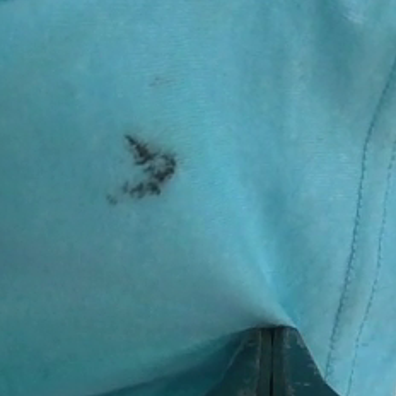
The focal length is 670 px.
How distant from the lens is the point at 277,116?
0.128 meters

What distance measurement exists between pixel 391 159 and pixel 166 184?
1.91 inches

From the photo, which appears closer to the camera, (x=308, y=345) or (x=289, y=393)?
(x=289, y=393)

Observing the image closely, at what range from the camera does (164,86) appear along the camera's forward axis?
117 mm

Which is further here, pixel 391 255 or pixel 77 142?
pixel 391 255

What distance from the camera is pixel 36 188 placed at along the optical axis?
11.4 cm

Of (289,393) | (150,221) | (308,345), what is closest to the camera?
(289,393)

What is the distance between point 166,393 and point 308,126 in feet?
0.199

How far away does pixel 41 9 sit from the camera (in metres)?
0.109

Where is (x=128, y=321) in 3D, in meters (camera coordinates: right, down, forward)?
(-0.013, 0.023, 0.125)

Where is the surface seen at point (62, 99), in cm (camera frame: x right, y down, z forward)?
(-2.1, -1.5, 11.2)

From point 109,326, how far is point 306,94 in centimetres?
5.7

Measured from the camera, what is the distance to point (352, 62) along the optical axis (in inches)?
5.00

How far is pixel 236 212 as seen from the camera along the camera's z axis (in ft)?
0.421

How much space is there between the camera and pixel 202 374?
0.135 m

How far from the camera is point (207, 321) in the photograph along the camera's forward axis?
0.130 metres

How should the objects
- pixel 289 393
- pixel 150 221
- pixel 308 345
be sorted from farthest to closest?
pixel 308 345 → pixel 150 221 → pixel 289 393

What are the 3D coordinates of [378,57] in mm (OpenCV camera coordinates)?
(34, -27, 127)

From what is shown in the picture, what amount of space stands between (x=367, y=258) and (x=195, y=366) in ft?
0.143

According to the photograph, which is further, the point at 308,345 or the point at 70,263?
the point at 308,345

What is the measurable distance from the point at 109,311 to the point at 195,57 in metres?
0.048

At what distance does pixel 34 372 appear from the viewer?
4.80 inches

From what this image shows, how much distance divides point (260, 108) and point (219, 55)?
0.041ft
